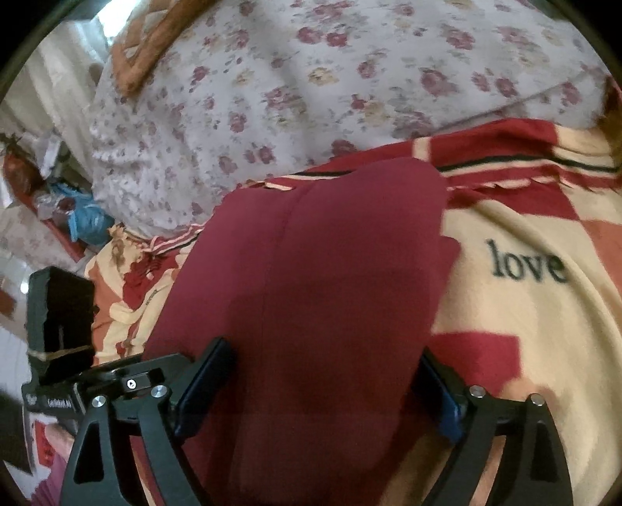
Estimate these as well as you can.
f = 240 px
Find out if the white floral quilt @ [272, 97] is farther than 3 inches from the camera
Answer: Yes
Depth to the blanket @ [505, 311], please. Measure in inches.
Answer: 3.6 inches
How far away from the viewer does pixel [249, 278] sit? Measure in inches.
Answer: 5.0 inches
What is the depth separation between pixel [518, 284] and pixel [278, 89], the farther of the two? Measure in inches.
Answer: 3.9 inches
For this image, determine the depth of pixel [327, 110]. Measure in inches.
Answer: 7.5 inches
